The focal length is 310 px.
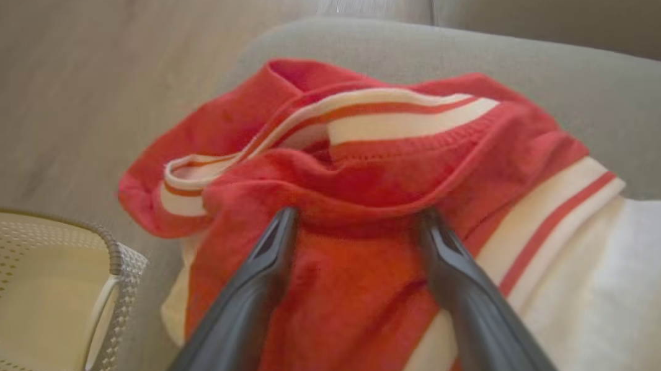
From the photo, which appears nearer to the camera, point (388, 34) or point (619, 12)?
point (388, 34)

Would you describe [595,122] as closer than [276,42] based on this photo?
Yes

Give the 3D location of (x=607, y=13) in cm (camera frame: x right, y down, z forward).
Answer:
(34.0, -21.1, 32.0)

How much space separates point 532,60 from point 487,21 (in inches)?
11.69

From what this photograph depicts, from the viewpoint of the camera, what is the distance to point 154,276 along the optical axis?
19.3cm

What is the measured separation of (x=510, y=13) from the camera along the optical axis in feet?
1.31

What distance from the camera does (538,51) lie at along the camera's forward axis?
21.4cm

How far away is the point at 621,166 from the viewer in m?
0.17

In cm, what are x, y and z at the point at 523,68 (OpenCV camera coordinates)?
(14.3, -8.7, 20.8)

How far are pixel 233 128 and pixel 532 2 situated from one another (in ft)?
1.45

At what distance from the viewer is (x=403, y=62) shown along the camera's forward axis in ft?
0.71

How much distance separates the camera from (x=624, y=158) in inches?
6.88

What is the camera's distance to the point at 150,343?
18.1cm

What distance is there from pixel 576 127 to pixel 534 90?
0.04m

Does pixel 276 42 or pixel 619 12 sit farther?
pixel 619 12

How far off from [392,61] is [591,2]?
0.32m

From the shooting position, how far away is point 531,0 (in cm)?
36.7

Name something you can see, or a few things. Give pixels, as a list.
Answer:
- white perforated basket (39, 300)
